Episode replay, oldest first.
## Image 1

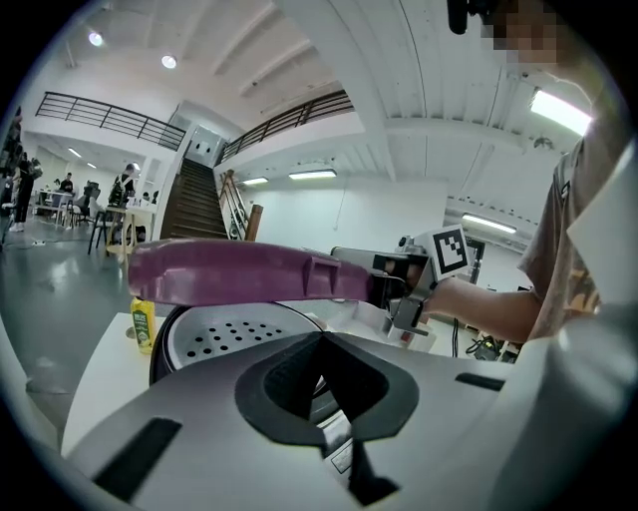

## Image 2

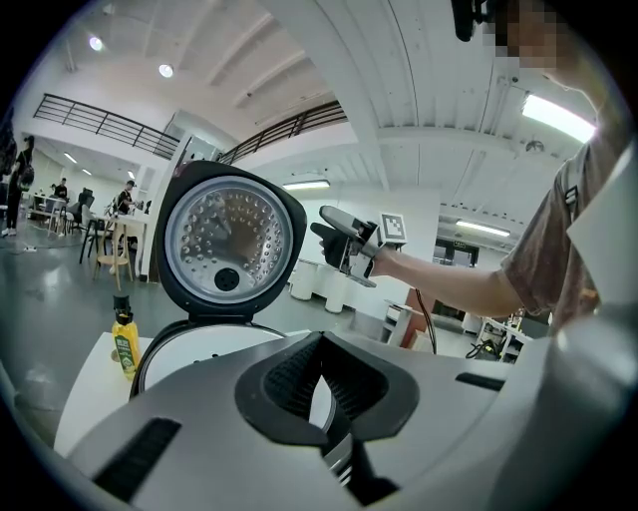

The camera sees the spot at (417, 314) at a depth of 6.6 ft.
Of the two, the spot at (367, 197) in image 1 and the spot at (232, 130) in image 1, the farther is the spot at (232, 130) in image 1.
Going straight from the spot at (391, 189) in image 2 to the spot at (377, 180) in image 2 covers 1.1 ft.
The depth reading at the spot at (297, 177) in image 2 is 10.8 ft.
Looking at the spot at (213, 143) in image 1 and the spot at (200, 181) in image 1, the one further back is the spot at (213, 143) in image 1.
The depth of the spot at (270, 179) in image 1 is 14.2 ft.
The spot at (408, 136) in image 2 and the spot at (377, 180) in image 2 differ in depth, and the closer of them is the spot at (408, 136) in image 2.
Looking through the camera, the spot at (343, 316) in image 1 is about 7.0 ft away.
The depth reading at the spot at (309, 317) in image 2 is 6.9 ft.
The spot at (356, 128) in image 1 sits 5.2 ft from the camera.
